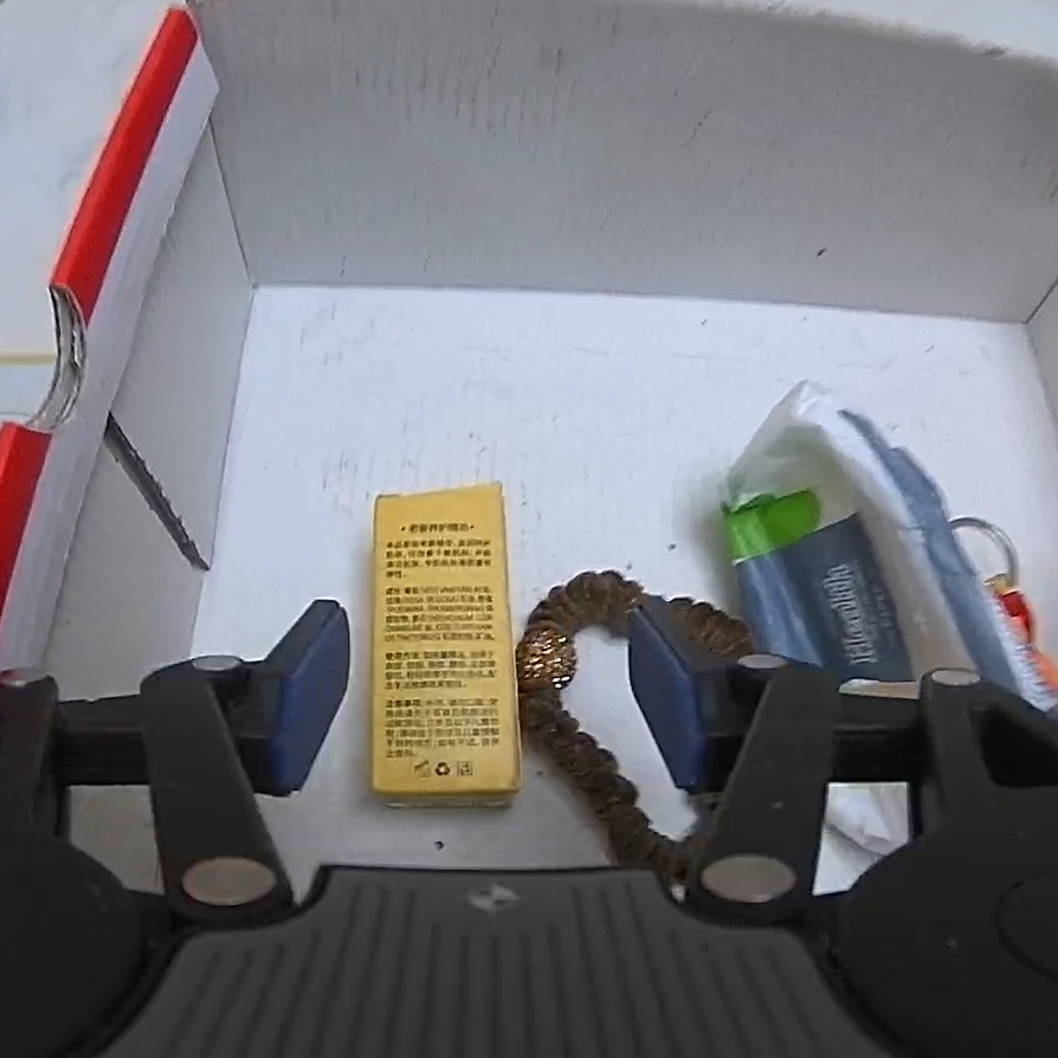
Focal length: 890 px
- What's the z-distance of the small yellow carton from the camera?
(a) 98.2 centimeters (b) 55.7 centimeters (c) 31.6 centimeters (d) 17.9 centimeters
- d
- Find the true width of the small yellow carton.
(a) 6.7 centimeters (b) 3.1 centimeters (c) 1.4 centimeters
- b
